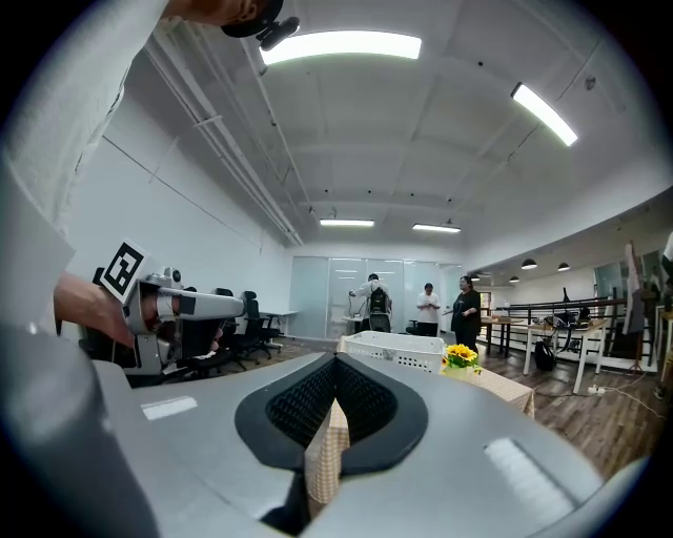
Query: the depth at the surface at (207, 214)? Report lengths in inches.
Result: 72.0
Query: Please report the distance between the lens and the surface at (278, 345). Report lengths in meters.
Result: 3.083
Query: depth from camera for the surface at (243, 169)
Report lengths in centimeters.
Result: 177.9
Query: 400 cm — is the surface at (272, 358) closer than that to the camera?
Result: Yes.
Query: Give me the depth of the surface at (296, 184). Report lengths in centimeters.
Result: 328.7
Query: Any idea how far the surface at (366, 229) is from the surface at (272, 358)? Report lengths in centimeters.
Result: 400.9
